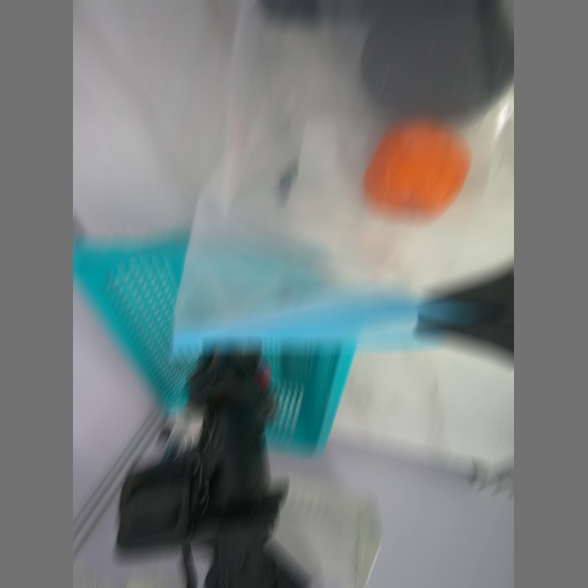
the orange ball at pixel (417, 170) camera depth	20 cm
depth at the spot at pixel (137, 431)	55 cm
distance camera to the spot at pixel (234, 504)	20 cm
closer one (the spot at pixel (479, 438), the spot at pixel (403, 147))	the spot at pixel (403, 147)
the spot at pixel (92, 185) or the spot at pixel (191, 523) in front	the spot at pixel (191, 523)
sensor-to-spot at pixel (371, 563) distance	34 cm
